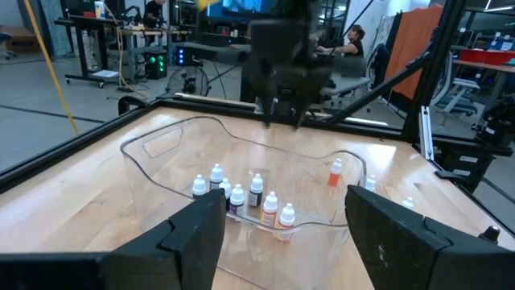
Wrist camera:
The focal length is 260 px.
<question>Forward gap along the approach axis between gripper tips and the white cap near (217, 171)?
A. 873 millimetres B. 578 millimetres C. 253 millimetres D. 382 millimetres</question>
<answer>C</answer>
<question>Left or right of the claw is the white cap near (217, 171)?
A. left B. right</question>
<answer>A</answer>
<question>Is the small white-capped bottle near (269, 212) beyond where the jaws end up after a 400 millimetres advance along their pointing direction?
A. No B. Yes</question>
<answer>A</answer>
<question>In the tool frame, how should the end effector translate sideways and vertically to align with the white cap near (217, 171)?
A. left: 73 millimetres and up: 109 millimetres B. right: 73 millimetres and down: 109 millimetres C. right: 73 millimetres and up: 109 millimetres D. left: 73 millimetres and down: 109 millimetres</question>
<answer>D</answer>
